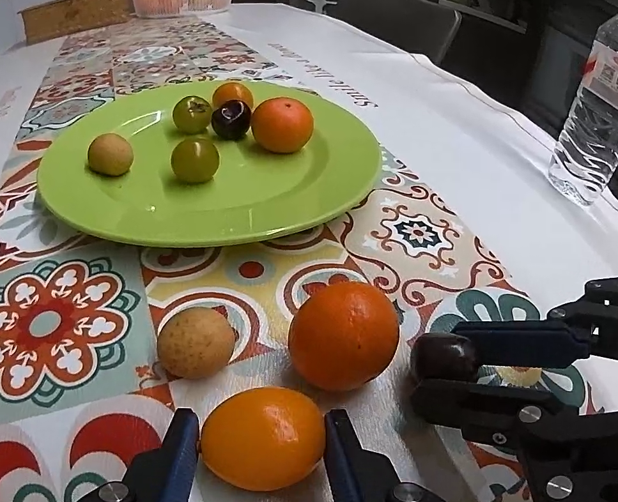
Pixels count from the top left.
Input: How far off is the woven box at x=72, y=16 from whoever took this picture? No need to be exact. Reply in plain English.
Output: From the lens, the woven box at x=72, y=16 is about 664 mm away.
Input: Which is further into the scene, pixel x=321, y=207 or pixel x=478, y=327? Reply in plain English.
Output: Seen from the camera, of pixel x=321, y=207 and pixel x=478, y=327 the further one is pixel x=321, y=207.
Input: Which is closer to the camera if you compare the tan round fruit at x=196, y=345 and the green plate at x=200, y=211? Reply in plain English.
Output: Of the green plate at x=200, y=211 and the tan round fruit at x=196, y=345, the one nearer the lens is the tan round fruit.
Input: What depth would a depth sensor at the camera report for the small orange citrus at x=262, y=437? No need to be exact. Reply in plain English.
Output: The small orange citrus at x=262, y=437 is at a depth of 98 mm.
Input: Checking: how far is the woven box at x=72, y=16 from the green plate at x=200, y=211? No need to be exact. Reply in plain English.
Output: Between the woven box at x=72, y=16 and the green plate at x=200, y=211, the distance is 845 mm.
